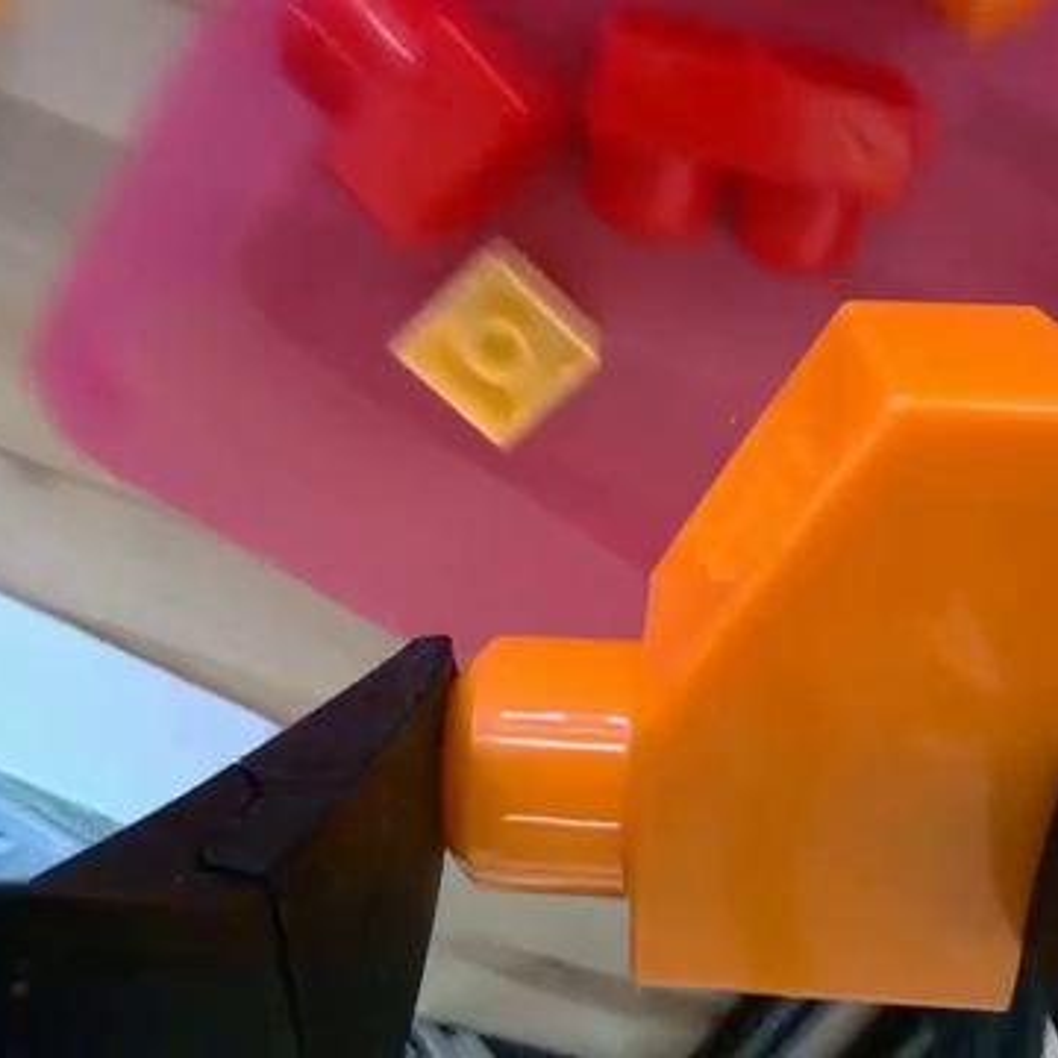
- To pick up the yellow brick at pixel x=495, y=348, how wide is it across?
- 3.4 centimetres
- Need depth of the orange brick at pixel x=880, y=636 from the camera.
- 7.6 centimetres
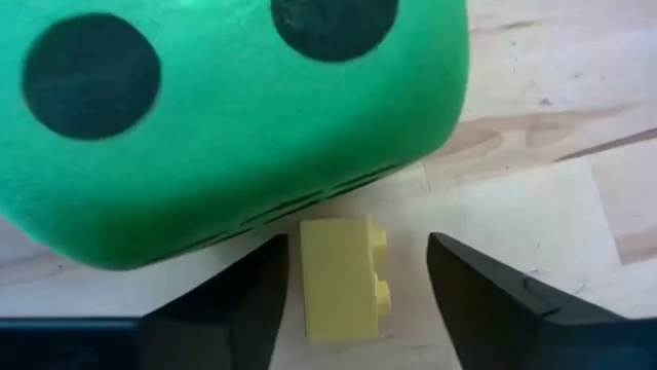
- To pick up the small yellow brick at pixel x=337, y=278, how wide is it across?
- 2.0 centimetres
- Need depth of the small yellow brick at pixel x=337, y=278 from the camera.
- 8.8 centimetres
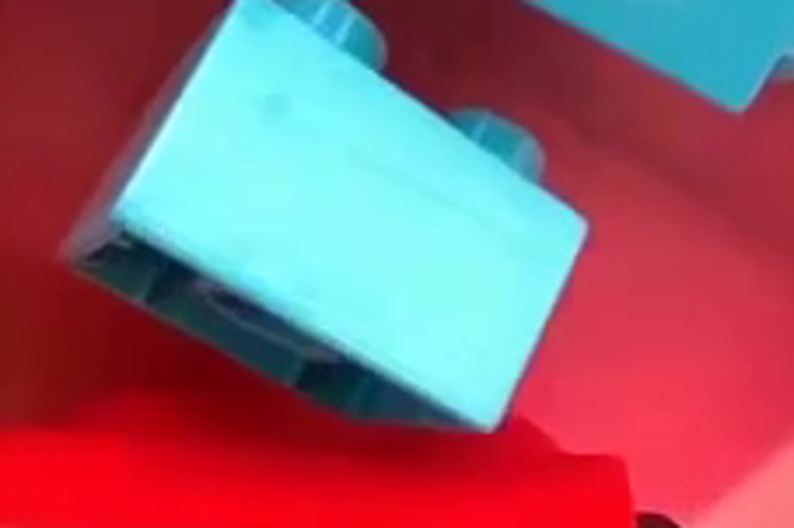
- To pick up the light blue brick at pixel x=330, y=208, how wide is it across?
- 3.1 centimetres
- Need depth of the light blue brick at pixel x=330, y=208 from the camera.
- 8.0 centimetres
